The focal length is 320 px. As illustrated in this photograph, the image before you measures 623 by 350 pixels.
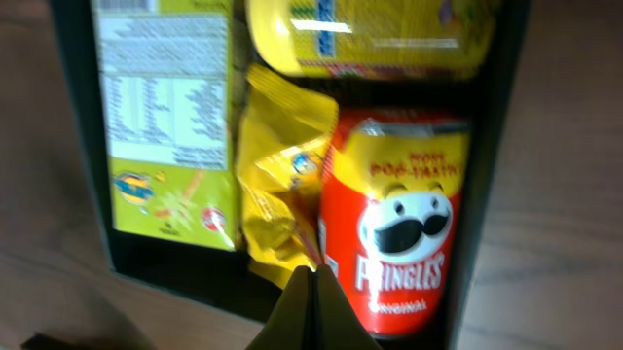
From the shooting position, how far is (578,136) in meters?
0.152

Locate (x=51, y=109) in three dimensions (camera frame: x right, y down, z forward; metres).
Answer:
(-0.238, -0.060, 0.289)

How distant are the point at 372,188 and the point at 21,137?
37.3 centimetres

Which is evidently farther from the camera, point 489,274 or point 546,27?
point 489,274

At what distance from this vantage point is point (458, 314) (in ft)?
0.511

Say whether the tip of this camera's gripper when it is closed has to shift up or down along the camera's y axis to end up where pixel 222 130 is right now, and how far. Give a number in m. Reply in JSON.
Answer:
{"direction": "up", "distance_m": 0.057}

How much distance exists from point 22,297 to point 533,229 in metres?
0.604

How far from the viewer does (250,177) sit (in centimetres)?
15.9

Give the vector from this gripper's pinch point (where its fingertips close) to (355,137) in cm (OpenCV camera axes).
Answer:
(2.0, -5.0, 3.8)

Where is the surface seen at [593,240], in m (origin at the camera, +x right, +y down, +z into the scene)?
(0.148, 0.035, 0.163)

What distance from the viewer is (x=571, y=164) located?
0.512 feet

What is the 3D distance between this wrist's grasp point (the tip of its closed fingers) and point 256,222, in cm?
8.1

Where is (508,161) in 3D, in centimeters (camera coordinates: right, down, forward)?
(10.6, -0.6, 16.6)

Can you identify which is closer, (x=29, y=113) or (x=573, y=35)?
(x=573, y=35)

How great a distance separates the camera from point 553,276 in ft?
0.576

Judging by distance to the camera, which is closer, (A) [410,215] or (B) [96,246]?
(A) [410,215]

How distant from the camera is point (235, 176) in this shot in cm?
16.7

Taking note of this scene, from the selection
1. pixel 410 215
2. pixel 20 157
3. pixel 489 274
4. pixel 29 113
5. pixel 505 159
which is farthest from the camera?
pixel 20 157

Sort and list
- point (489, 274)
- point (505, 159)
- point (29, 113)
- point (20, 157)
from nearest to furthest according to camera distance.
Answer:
1. point (505, 159)
2. point (489, 274)
3. point (29, 113)
4. point (20, 157)

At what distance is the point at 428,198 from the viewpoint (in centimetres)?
13.4

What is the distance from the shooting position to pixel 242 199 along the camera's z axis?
0.174 m

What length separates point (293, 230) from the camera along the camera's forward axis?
0.162 m

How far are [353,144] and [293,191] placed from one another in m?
0.044

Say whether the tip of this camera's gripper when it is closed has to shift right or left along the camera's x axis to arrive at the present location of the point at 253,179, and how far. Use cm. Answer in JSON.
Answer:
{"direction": "left", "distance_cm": 2.7}

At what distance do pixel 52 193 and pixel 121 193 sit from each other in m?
0.213

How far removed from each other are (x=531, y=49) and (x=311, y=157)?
116 mm

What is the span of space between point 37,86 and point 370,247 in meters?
0.331
